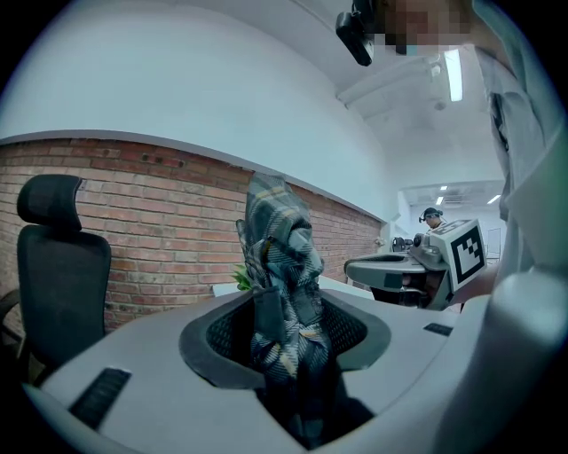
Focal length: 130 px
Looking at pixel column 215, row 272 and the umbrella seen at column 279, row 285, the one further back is pixel column 215, row 272.
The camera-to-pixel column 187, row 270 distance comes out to 60.0 cm.
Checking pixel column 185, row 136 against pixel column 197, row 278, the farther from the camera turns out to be pixel column 197, row 278.
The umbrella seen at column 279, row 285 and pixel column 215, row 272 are 74.1 cm apart.
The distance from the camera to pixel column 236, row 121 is 59.9 cm.
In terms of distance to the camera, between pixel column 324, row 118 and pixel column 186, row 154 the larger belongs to pixel column 324, row 118.
